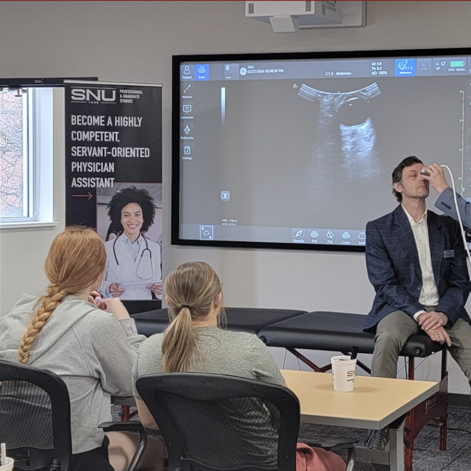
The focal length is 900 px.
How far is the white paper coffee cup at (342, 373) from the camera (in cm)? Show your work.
Endpoints: (343, 355), (343, 392)
Real size ≈ 11.5 cm
Size in pixels = 392 − 355 = 37 px
Distance from the camera = focal length × real size / size in pixels = 900 × 11.5 / 37 = 279.7 cm
